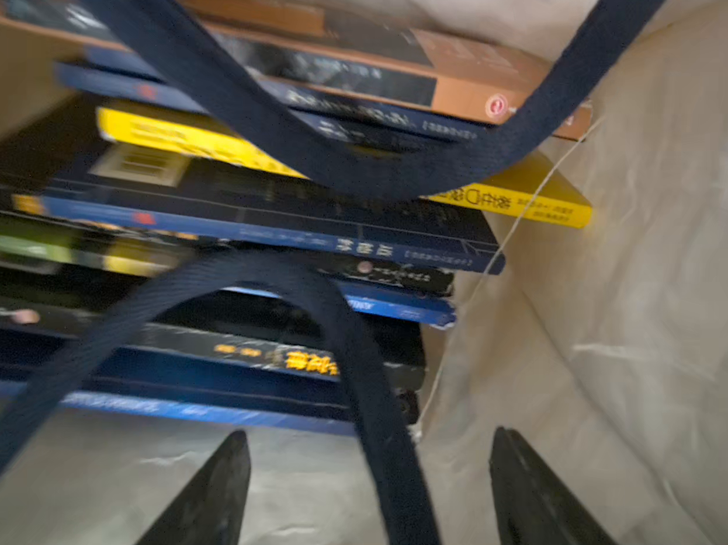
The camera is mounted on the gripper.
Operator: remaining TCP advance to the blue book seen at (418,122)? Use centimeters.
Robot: Roughly 8.1 cm ahead of the tips.
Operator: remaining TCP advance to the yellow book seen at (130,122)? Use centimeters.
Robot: Roughly 7.9 cm ahead of the tips.
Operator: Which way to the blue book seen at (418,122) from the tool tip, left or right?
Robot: Right!
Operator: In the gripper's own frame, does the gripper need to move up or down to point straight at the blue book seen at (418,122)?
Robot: Shift up.
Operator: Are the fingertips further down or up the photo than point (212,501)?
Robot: The fingertips are further up in the photo.
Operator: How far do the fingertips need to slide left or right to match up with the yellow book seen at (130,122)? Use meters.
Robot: My estimate is 0.092 m to the left.
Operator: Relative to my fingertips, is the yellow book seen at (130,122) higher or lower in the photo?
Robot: The yellow book seen at (130,122) is higher in the photo.
